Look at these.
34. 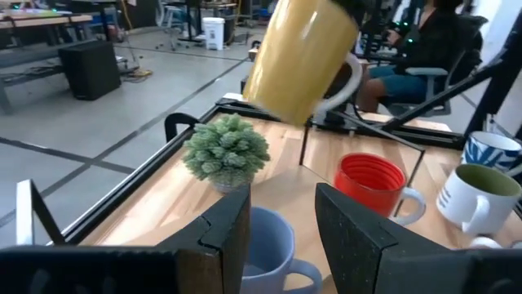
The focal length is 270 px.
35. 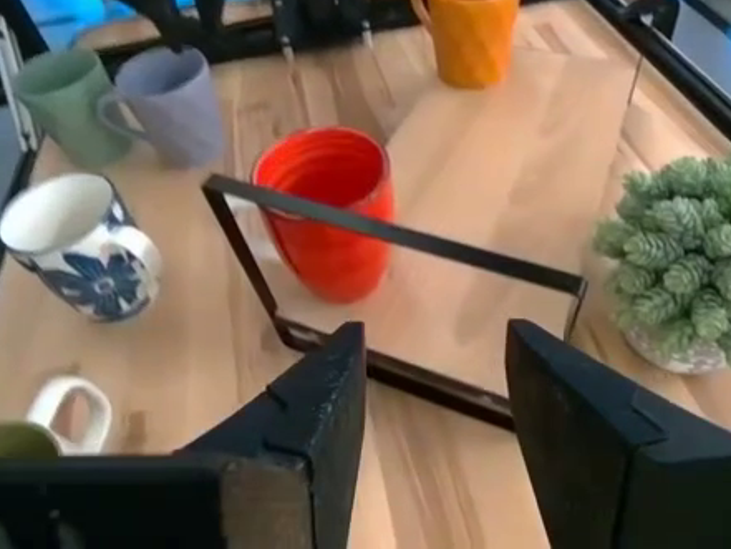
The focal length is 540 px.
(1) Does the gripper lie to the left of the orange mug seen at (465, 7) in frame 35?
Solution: yep
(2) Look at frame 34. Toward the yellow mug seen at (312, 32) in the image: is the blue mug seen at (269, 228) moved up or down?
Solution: up
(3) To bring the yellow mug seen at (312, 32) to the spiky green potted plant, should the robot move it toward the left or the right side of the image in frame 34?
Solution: left
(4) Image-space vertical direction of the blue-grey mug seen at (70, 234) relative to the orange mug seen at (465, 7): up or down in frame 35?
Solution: down
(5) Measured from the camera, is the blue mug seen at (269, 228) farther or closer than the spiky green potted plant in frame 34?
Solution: closer
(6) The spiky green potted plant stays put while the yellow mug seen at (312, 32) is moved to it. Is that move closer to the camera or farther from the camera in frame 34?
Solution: farther
